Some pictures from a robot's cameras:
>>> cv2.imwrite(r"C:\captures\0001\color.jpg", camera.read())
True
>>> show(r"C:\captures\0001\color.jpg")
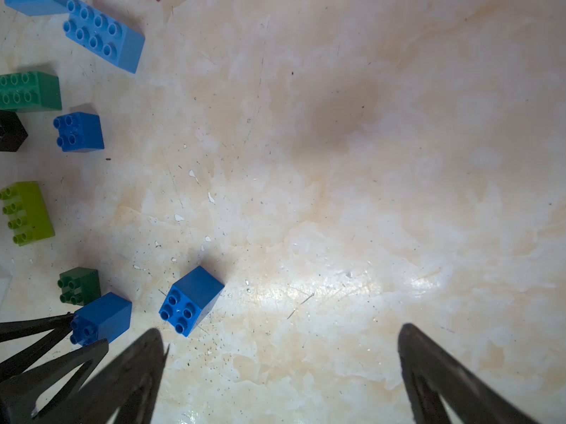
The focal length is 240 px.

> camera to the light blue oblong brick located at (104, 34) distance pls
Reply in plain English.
Roughly 7.8 inches from the viewpoint.
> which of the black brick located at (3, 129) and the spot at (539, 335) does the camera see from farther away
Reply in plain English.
The black brick located at (3, 129) is further.
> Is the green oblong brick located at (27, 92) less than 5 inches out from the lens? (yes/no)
no
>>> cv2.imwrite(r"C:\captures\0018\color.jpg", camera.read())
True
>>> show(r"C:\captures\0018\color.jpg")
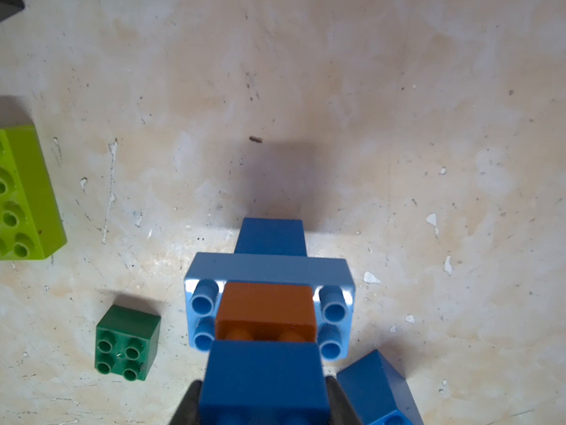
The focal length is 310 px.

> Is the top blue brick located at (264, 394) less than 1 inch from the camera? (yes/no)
no
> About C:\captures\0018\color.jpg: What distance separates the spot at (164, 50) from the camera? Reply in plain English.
About 5.6 inches.
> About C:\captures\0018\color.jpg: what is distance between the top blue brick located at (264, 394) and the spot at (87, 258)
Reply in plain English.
The distance is about 6.0 inches.
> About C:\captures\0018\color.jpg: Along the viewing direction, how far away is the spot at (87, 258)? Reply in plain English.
The camera is 7.0 inches from the spot at (87, 258).
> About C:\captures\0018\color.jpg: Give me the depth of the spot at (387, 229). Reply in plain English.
Around 6.7 inches.
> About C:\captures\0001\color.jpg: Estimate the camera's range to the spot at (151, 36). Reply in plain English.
Roughly 8.1 inches from the viewpoint.
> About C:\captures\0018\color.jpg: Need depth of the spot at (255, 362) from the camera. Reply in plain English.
Looks like 3.3 inches.
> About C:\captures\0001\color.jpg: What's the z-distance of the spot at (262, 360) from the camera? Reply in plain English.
Its depth is about 9.1 inches.
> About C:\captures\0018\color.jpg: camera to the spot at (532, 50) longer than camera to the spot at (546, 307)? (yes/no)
no
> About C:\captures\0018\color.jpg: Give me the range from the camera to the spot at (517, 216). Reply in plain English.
Depth: 6.6 inches.
